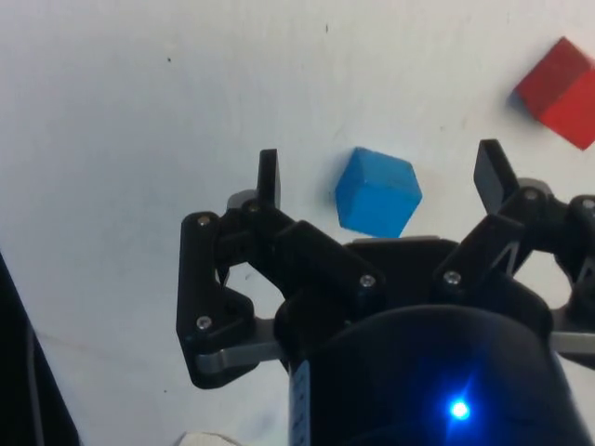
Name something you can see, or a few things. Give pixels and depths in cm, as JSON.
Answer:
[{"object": "red block", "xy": [562, 91], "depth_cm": 38.3}, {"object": "blue block", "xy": [376, 192], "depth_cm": 42.6}]

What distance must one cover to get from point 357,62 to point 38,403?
0.51 meters

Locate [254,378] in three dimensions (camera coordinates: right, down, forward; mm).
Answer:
(-52, 168, 652)

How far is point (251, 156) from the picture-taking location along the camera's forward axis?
45.9 centimetres

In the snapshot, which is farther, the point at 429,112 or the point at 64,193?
the point at 64,193

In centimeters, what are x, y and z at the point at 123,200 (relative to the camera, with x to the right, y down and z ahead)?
(-14.9, -2.8, 48.1)

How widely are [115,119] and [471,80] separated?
27.0cm

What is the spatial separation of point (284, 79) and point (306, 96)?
0.069ft

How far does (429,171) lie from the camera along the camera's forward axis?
0.48 m

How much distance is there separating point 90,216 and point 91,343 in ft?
0.57

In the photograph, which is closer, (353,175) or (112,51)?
(112,51)

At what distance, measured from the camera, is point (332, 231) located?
1.685 feet

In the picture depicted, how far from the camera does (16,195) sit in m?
0.47

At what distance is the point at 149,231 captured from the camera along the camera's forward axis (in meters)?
0.51

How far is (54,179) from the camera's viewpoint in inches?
18.34

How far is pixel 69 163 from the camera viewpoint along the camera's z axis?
1.498ft

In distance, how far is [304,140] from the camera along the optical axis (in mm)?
452

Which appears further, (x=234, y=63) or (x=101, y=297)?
(x=101, y=297)
